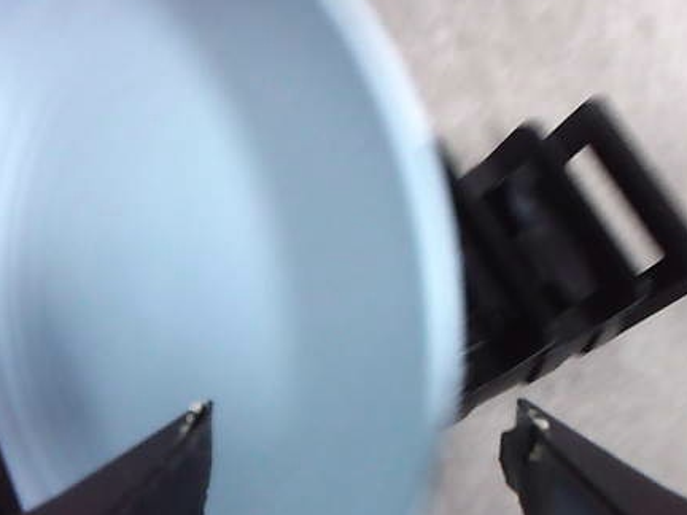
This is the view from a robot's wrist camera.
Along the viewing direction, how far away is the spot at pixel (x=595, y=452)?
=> 106 mm.
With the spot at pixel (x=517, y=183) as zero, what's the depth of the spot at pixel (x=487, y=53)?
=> 145 mm.
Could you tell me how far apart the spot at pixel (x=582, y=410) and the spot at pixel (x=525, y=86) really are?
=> 255 mm.
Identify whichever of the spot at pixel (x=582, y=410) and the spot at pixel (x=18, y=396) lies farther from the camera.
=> The spot at pixel (x=582, y=410).
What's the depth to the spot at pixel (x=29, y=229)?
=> 237 mm.
